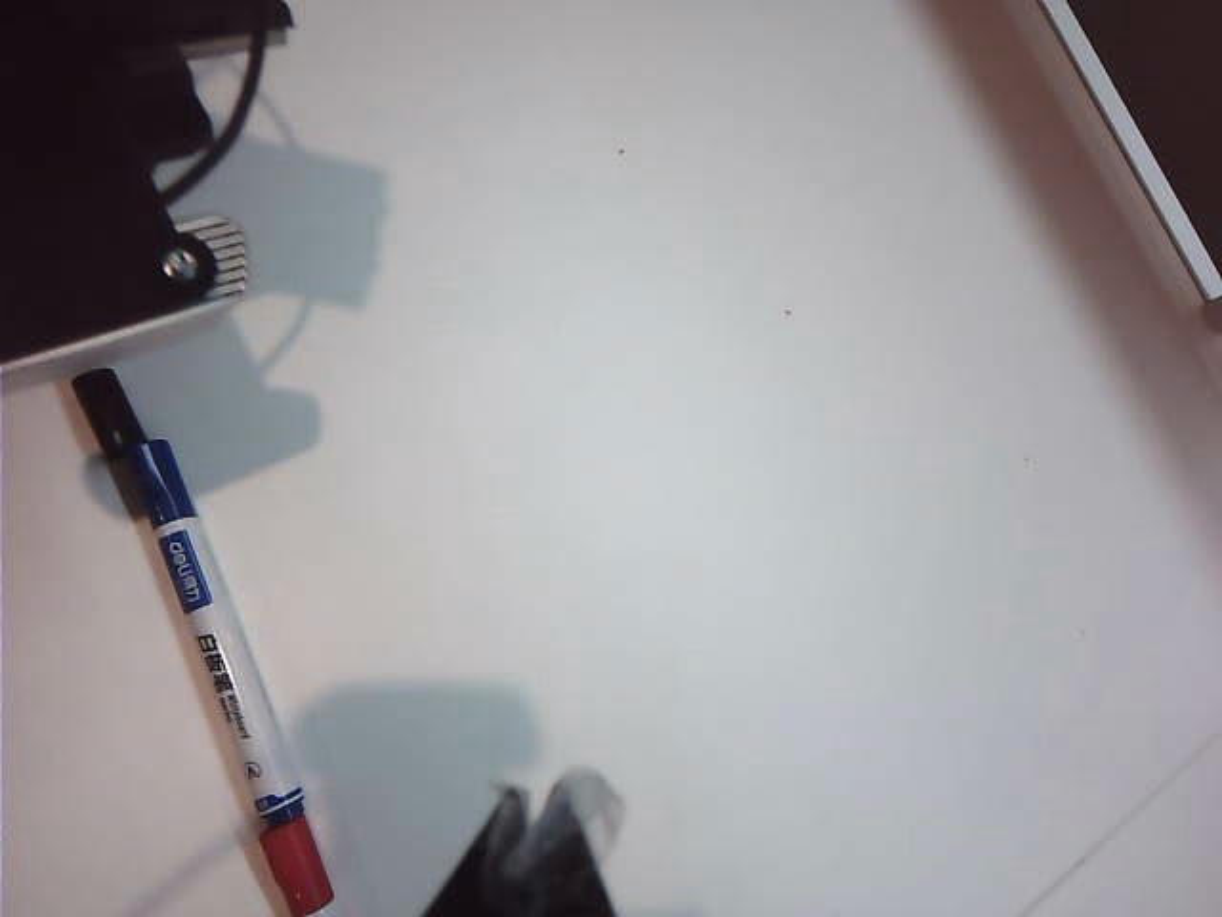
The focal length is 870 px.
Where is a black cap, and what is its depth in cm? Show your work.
Location: (100, 392)
Edge pixels: (89, 370), (127, 449)
Size in pixels = √((127 − 89)² + (449 − 370)²) = 88 px
Actual size ≈ 3.2 cm
Distance from the camera = focal length × actual size ÷ size in pixels = 870 × 3.2 ÷ 88 = 31.6 cm
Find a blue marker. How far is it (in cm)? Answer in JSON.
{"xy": [138, 457], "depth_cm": 31.7}
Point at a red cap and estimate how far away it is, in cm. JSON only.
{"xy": [298, 870], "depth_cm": 30.0}
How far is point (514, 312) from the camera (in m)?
0.396
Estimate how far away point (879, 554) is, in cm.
43.2
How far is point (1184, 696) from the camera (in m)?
0.477
